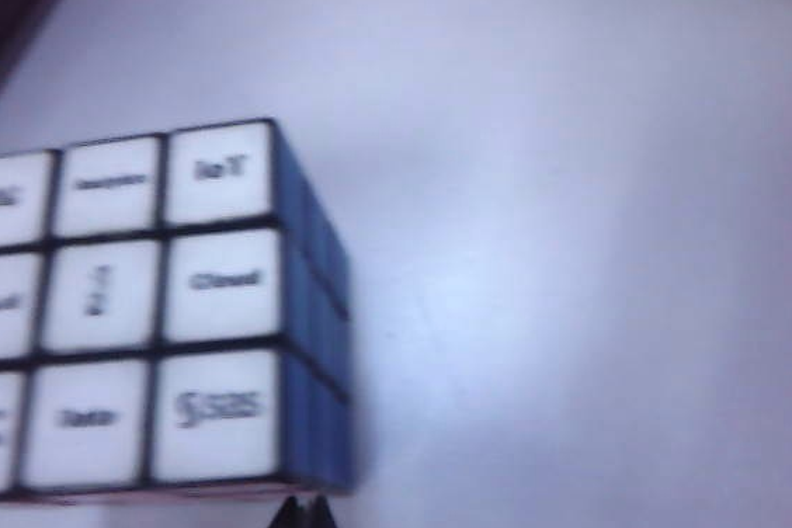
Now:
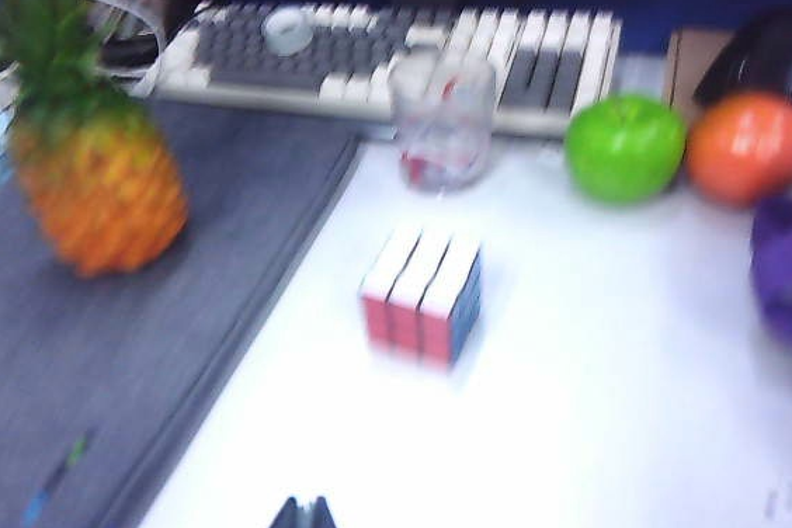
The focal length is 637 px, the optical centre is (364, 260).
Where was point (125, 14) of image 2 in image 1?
out of view
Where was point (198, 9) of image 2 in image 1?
out of view
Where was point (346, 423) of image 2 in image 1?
out of view
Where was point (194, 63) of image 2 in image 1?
out of view
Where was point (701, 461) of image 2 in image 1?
out of view
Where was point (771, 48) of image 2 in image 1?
out of view
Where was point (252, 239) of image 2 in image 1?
out of view
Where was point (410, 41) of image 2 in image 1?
out of view
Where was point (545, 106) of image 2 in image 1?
out of view
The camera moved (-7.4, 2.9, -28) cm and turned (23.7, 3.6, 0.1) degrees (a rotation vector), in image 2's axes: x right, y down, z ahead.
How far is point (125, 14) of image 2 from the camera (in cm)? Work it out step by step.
In image 1: out of view, so can't triangulate
Depth: about 67.6 cm
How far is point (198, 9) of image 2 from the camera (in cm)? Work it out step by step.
In image 1: out of view, so can't triangulate
Depth: about 69.4 cm
